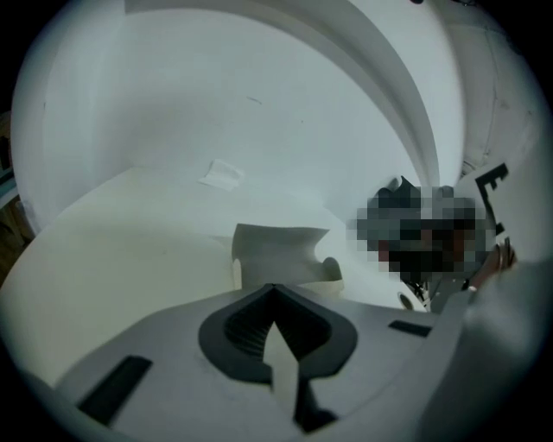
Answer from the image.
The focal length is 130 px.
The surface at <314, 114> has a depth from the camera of 14.8 inches.
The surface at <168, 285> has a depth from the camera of 4.5 inches.
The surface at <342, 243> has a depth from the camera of 14.3 inches.
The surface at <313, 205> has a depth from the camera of 22.0 inches.
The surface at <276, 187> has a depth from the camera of 19.6 inches.
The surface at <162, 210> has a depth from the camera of 7.9 inches.
